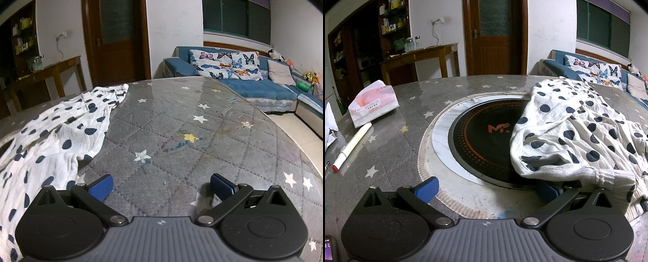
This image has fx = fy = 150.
> Given the surface at (167, 75) and the surface at (59, 135), return the one farther from the camera. Reply in plain English.
The surface at (167, 75) lies farther out.
> I'm trying to figure out if the surface at (188, 198) or the blue sofa near (252, 84) is closer to the camera. Which? Reply in plain English.
Closer: the surface at (188, 198)
> What depth does the camera see the surface at (187, 20) at (m)? Reply in plain English.
Estimated at 1.50 m.
> Depth-wise, the surface at (120, 63) or the surface at (197, 140): which comes first? Reply in plain English.
It looks like the surface at (197, 140) is nearer.
> What's the distance to the surface at (132, 63) from the camera position (m)? Reply in plain English.
Somewhere near 1.97 m.
> So how far is the blue sofa near (252, 84) from the surface at (132, 63) (m)? Reply in plain English.
Close to 1.66 m.
